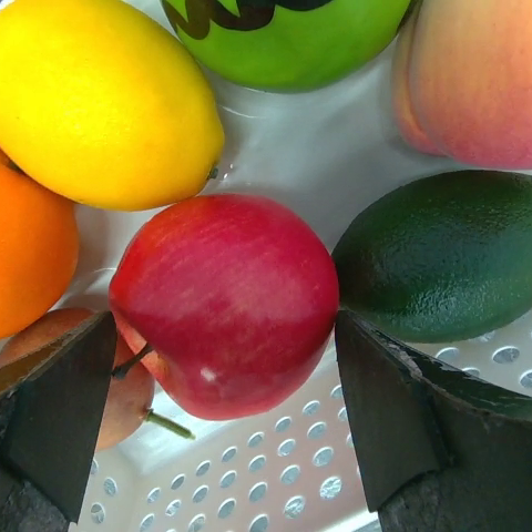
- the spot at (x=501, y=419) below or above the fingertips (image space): below
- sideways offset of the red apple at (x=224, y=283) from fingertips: 0.1 centimeters right
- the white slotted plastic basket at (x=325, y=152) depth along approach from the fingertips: 7.4 centimeters
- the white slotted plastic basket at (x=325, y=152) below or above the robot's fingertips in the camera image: above
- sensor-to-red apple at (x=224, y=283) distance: 12.6 centimeters
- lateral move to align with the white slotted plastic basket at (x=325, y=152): 4.4 centimeters right
